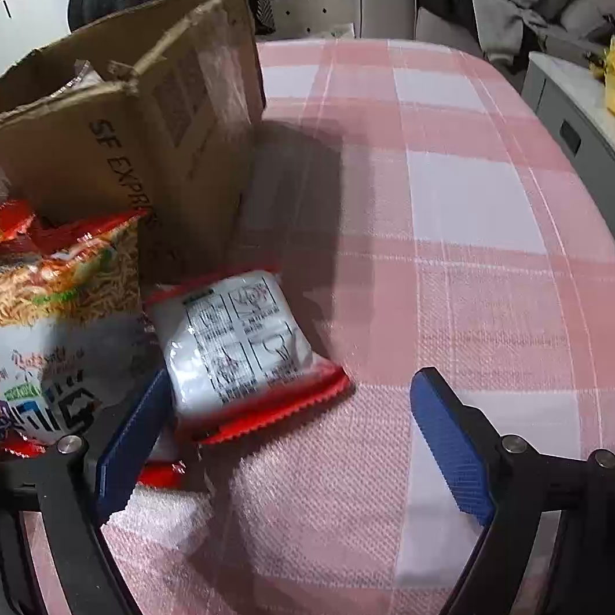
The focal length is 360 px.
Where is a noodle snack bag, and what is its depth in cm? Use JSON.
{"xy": [242, 364], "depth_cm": 13.4}
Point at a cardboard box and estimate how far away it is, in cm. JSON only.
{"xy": [162, 139], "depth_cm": 11.5}
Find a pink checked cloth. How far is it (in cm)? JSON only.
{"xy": [423, 218], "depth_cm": 20.2}
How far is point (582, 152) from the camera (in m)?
0.535
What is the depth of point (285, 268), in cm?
19.1
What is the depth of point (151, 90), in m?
0.104
